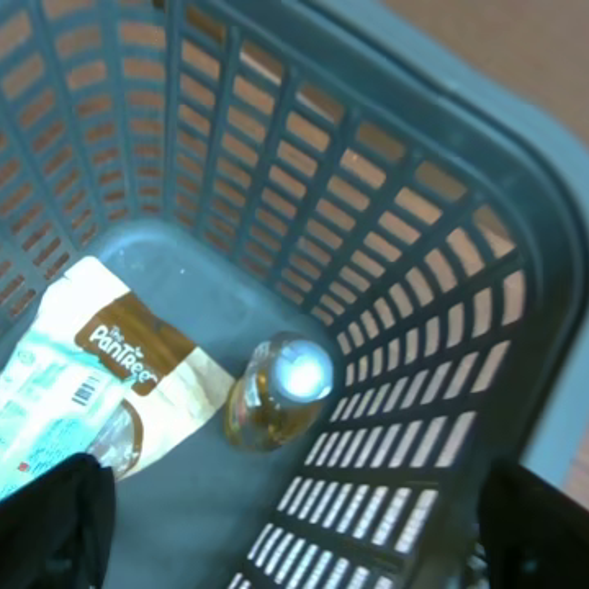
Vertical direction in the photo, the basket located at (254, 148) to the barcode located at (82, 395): down.
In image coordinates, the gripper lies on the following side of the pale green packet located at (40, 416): right.
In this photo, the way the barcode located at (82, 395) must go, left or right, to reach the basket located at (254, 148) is right.
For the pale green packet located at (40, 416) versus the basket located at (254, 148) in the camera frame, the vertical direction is down.
